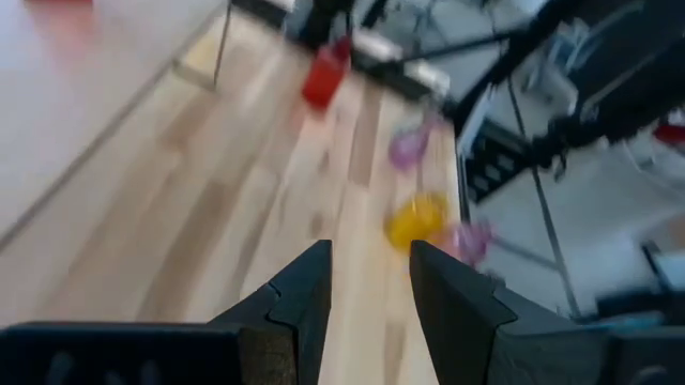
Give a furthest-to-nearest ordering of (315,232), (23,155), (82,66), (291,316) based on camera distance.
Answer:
(315,232), (82,66), (23,155), (291,316)

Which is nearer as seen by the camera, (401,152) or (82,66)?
(82,66)

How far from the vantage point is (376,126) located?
0.660m

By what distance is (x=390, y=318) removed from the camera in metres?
0.444

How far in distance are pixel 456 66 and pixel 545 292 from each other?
2083 mm

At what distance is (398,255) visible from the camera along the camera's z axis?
509mm

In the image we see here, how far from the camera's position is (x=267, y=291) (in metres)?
0.071

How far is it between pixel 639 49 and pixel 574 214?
1.914m

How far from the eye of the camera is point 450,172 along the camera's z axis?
0.683 meters

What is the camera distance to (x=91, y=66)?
0.925ft

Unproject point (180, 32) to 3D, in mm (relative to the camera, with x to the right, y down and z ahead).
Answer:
(-167, -166, 350)

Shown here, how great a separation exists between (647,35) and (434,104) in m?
3.870

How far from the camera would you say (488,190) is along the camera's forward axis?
92.5cm

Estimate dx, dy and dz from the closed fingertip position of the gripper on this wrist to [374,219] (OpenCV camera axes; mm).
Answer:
(34, 17, 416)

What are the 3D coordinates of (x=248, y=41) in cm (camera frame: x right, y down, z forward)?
(-17.5, -28.3, 63.1)

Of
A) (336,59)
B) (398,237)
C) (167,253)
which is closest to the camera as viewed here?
(167,253)

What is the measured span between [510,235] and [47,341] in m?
2.294

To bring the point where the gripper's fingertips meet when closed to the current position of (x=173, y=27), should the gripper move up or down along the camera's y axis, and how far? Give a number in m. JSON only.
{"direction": "up", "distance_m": 0.191}

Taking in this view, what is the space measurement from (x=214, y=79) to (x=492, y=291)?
22.10 inches

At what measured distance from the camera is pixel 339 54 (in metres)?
0.548

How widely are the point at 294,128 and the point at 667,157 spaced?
4882 mm

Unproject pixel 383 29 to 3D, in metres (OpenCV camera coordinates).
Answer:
(0.319, -1.359, 2.819)

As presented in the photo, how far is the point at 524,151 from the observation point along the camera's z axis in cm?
82.8

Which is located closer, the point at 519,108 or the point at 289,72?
the point at 289,72

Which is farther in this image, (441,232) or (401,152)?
(401,152)

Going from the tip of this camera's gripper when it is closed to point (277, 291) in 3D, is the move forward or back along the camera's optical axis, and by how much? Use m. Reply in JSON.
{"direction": "back", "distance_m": 0.039}

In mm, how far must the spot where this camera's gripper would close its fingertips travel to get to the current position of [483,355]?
50
